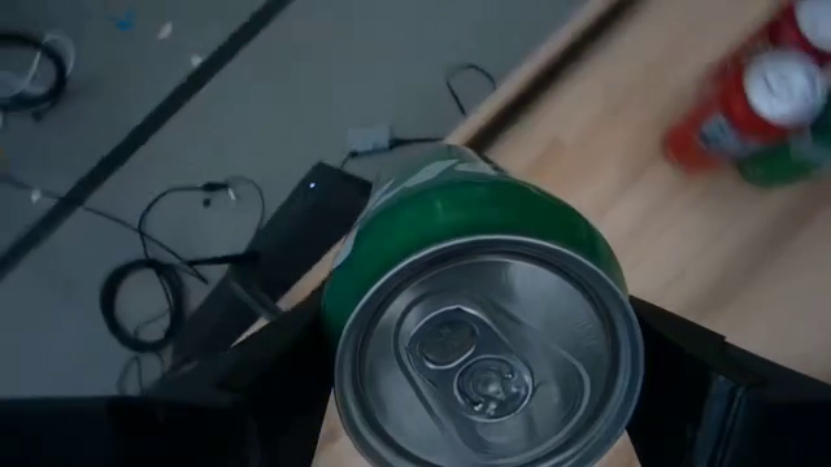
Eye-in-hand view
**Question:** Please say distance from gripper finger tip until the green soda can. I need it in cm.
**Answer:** 3.4 centimeters.

